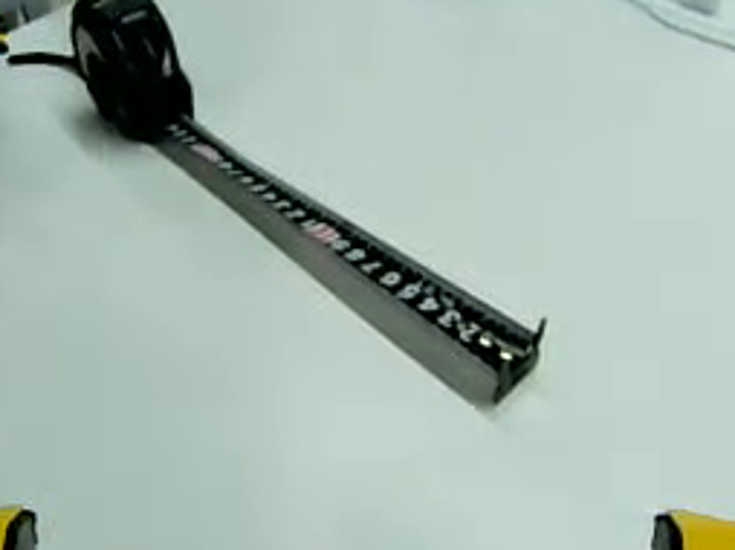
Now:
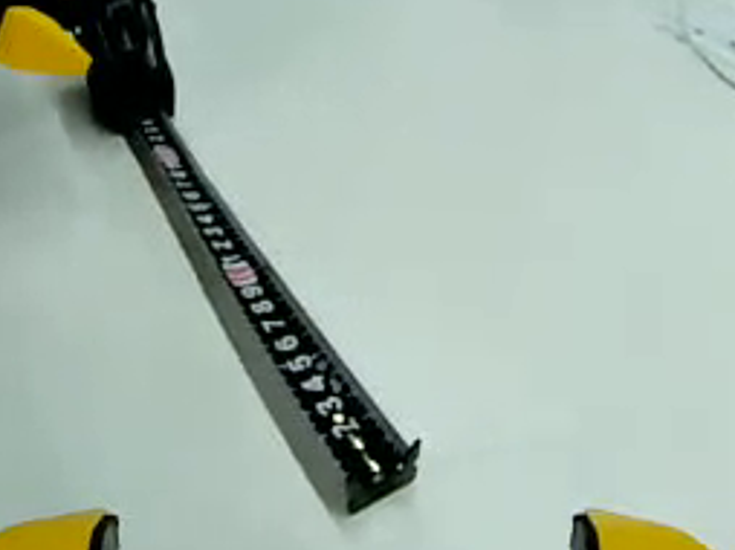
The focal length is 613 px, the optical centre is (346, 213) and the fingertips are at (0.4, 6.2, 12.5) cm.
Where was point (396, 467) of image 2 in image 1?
[524, 353]
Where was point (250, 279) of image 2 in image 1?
[334, 235]
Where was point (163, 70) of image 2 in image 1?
[178, 78]
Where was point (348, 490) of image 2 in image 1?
[492, 379]
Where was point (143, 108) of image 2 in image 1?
[165, 115]
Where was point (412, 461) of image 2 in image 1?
[536, 345]
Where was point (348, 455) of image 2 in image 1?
[485, 353]
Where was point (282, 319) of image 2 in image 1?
[377, 261]
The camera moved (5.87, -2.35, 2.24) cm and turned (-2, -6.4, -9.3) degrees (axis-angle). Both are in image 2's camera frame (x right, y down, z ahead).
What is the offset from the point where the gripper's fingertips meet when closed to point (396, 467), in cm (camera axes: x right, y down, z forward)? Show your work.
Same point in image 1: (524, 353)
Lens distortion: large, but it has little effect on this depth
Without the rotation = (524, 353) rotated by (2, 6.4, 9.3) degrees = (574, 369)
Parallax in x = 574 − 396 = 178 px
Pixels from centre = 574 − 346 = 228 px
Depth = (focal length × move right − pixels from centre × move ahead) / parallax = (613 × 5.87 − 228 × 2.24) / 178 = (3598.31 − 510.72) / 178 = 3087.59 / 178 = 17.3 cm
Right of the camera ≈ 1.5 cm
Down from the camera ≈ 7.7 cm
Offset = (right, down, depth) − fingertips = (1.5, 7.7, 17.3) − (0.4, 6.2, 12.5) = (1.1, 1.5, 4.8) cm
Between the fingers? no
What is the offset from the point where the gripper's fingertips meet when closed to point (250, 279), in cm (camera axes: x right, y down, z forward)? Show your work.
Same point in image 1: (334, 235)
Lens distortion: small
Without the rotation = (334, 235) rotated by (2, 6.4, 9.3) degrees = (401, 217)
Parallax in x = 401 − 250 = 151 px
Pixels from centre = 401 − 346 = 55 px
Depth = (focal length × move right − pixels from centre × move ahead) / parallax = (613 × 5.87 − 55 × 2.24) / 151 = (3598.31 − 123.2) / 151 = 3475.11 / 151 = 23.0 cm
Right of the camera = (x − centre x) × depth / focal length = (250 − 346) × 23.0 / 613 = -3.6 cm
Down from the camera = (y − centre y) × depth / focal length = (279 − 213) × 23.0 / 613 = 2.5 cm
Offset = (right, down, depth) − fingertips = (-3.6, 2.5, 23.0) − (0.4, 6.2, 12.5) = (-4.0, -3.7, 10.5) cm
Between the fingers? no
